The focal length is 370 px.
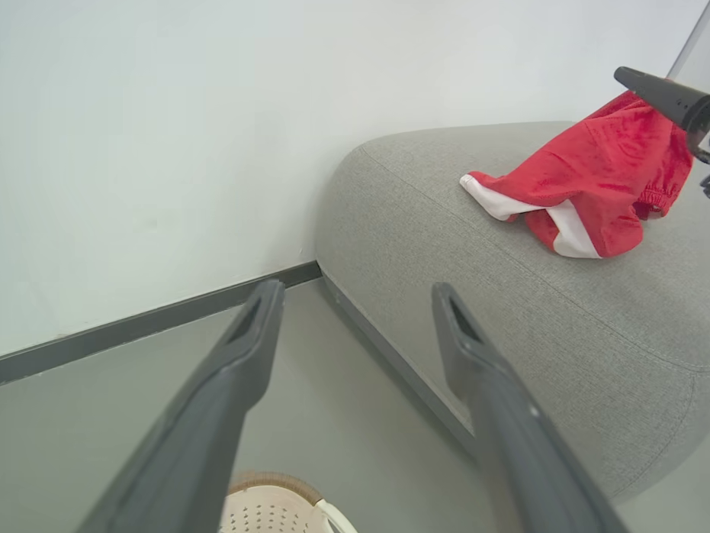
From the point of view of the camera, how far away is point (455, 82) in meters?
0.701

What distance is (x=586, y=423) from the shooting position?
13.57 inches

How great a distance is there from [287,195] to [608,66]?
103.9 centimetres

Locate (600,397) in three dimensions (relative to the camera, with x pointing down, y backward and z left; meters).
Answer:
(0.124, -0.336, -0.233)

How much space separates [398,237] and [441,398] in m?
0.223

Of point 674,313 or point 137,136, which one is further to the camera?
point 137,136

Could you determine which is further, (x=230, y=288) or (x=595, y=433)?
(x=230, y=288)

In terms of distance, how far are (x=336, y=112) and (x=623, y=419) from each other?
540 mm

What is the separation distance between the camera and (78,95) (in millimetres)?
372

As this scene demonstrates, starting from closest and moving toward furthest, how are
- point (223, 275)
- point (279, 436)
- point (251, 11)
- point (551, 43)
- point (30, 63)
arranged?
point (30, 63) < point (251, 11) < point (279, 436) < point (223, 275) < point (551, 43)

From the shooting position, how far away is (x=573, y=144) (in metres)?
0.382

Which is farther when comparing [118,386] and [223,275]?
[223,275]

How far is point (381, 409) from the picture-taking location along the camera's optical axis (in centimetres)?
58.0

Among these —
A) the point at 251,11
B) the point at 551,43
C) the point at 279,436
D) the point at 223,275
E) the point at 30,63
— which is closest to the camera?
the point at 30,63

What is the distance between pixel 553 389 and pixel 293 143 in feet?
1.567

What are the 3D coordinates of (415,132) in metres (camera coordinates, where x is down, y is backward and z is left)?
(-0.219, -0.603, -0.099)

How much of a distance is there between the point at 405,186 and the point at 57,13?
40.1cm

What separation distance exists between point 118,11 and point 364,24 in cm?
31.3

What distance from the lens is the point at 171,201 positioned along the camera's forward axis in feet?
1.644

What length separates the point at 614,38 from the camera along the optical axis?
956 mm

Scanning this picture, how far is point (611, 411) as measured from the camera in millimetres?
332

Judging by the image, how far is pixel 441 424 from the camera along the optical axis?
576mm

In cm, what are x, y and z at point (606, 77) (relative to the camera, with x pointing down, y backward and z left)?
(-56.3, -107.4, -74.9)
